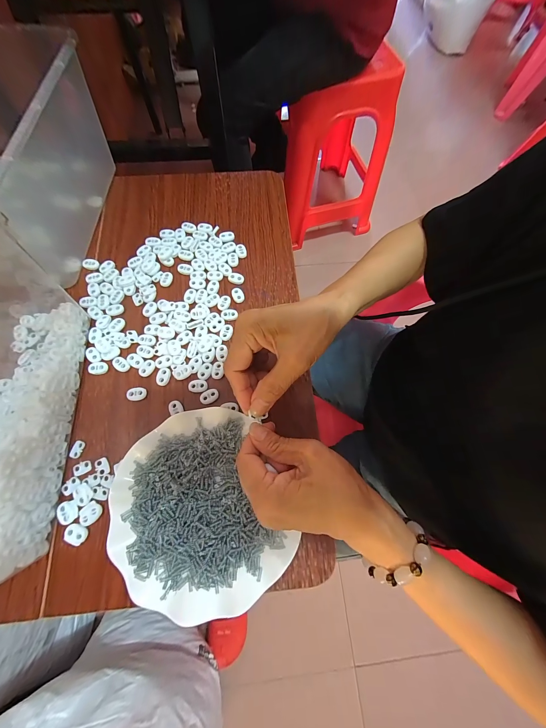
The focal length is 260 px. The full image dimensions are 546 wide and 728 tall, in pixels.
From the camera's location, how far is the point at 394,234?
1.051ft

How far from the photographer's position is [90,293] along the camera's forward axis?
355 mm

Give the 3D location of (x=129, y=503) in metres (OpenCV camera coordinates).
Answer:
(-0.144, 0.141, 0.263)

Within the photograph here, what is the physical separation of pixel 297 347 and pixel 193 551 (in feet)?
0.730

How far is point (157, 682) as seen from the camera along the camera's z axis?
0.436 meters

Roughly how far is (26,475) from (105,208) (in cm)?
38.1

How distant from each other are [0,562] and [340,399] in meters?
0.448

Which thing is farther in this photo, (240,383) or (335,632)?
(335,632)

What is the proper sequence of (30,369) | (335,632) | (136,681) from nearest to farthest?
(30,369) < (136,681) < (335,632)

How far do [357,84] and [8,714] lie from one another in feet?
4.477

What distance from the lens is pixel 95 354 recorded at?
32.8 centimetres

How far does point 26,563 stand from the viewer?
9.48 inches

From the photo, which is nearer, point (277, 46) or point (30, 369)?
point (30, 369)

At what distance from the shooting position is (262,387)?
0.722ft

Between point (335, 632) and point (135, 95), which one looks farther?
point (135, 95)

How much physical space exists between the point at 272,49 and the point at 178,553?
856mm

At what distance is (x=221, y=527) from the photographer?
26.1cm

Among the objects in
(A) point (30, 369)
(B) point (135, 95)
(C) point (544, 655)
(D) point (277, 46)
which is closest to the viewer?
(C) point (544, 655)

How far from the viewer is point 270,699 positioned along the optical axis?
586 millimetres

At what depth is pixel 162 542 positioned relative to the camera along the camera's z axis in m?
0.252

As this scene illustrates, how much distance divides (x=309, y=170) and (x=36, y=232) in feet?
2.474

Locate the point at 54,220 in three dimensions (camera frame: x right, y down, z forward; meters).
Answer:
(-0.326, -0.214, 0.389)

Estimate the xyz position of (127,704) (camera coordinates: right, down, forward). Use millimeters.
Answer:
(-229, 536, 411)
